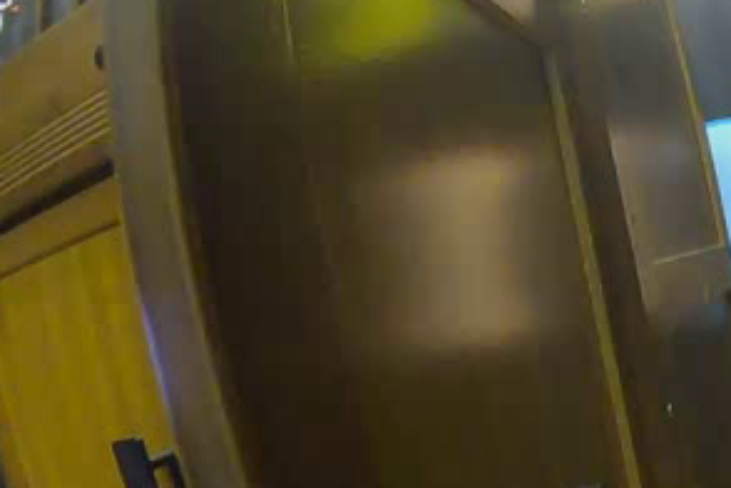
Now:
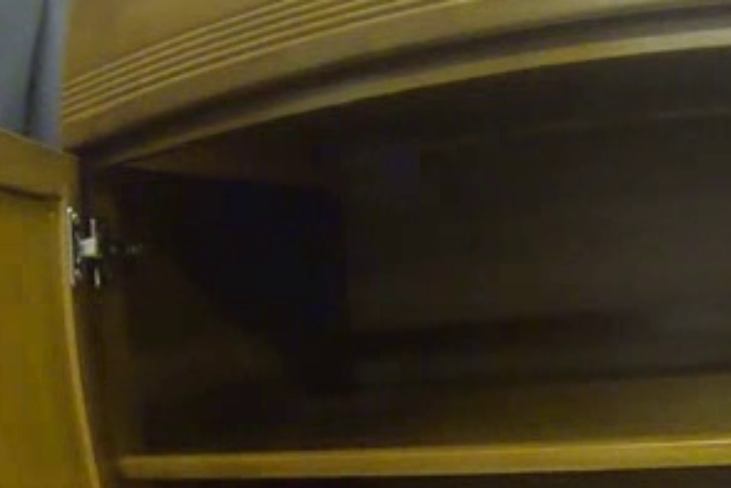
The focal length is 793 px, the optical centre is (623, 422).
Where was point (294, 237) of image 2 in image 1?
hidden
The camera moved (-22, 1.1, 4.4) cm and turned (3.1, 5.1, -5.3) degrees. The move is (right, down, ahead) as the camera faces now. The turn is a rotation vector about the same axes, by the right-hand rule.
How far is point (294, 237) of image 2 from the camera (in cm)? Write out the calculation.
Match in image 1: hidden, so can't triangulate
Depth ≈ 63.5 cm
